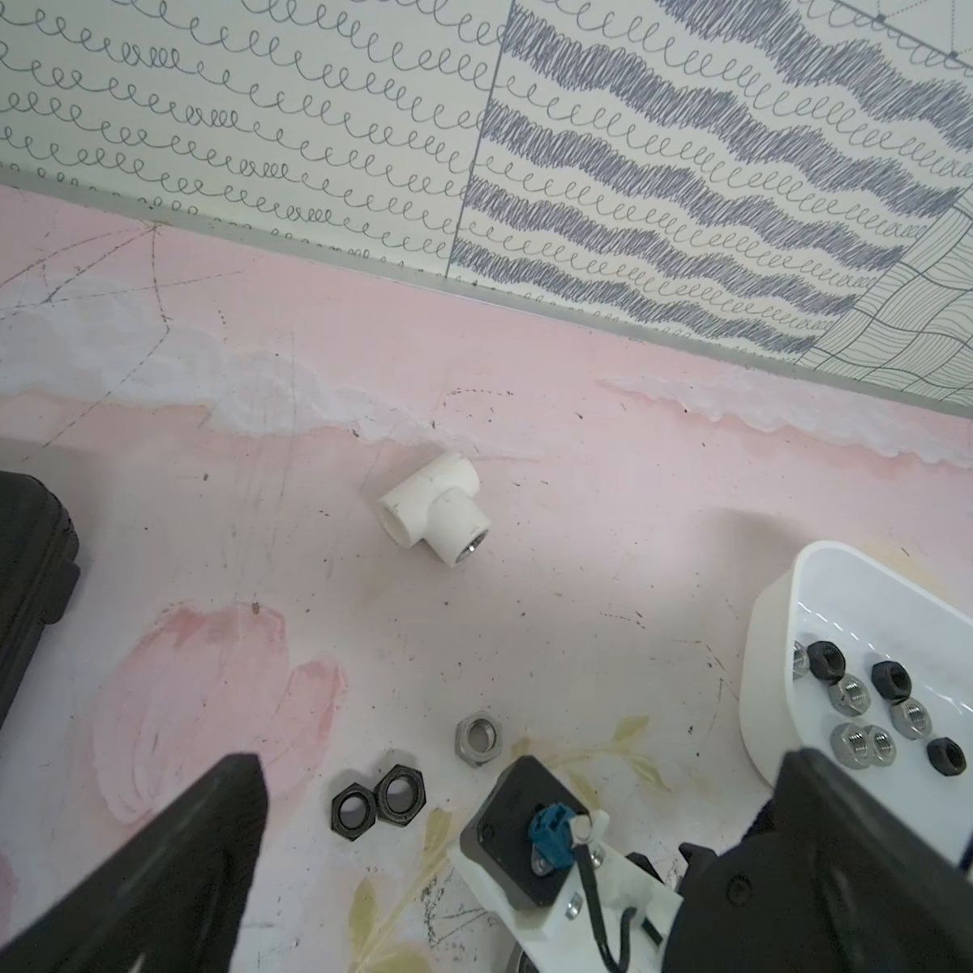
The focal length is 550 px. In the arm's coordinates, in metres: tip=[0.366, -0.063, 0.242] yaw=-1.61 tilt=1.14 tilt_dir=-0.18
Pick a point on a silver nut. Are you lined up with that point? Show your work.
Silver nut: pixel (479, 735)
Going straight down, the gripper lands at: (392, 868)
Gap right in the image ≈ 0.039 m
Gap up in the image ≈ 0.058 m
Image right, in the arm's axes = (cos(yaw), sin(yaw)) = (cos(-1.61), sin(-1.61)) = (-0.039, -0.999)
Image up, in the arm's axes = (-sin(yaw), cos(yaw)) = (0.999, -0.039)
Move = gap right × image right + gap up × image up = 0.039 × (-0.039, -0.999) + 0.058 × (0.999, -0.039) = (0.056, -0.041) m
New position = tip + move = (0.366, -0.063) + (0.056, -0.041) = (0.422, -0.104) m
Length of the move = √(0.056² + (-0.041)²) = 0.069 m
Lined up (within 0.02 m)? 0.069 ≥ 0.02, so no
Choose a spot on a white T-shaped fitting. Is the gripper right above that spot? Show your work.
White T-shaped fitting: pixel (430, 512)
Going straight down, the gripper lands at: (392, 868)
Gap right in the image ≈ -0.005 m, ignoring height (the point only appears right of the landing spot because of the viewpoint)
Gap up in the image ≈ 0.167 m
Image right, in the arm's axes = (cos(yaw), sin(yaw)) = (cos(-1.61), sin(-1.61)) = (-0.039, -0.999)
Image up, in the arm's axes = (-sin(yaw), cos(yaw)) = (0.999, -0.039)
Move = gap right × image right + gap up × image up = -0.005 × (-0.039, -0.999) + 0.167 × (0.999, -0.039) = (0.167, -0.002) m
New position = tip + move = (0.366, -0.063) + (0.167, -0.002) = (0.533, -0.065) m
Length of the move = √(0.167² + (-0.002)²) = 0.167 m
Lined up (within 0.02 m)? 0.167 ≥ 0.02, so no
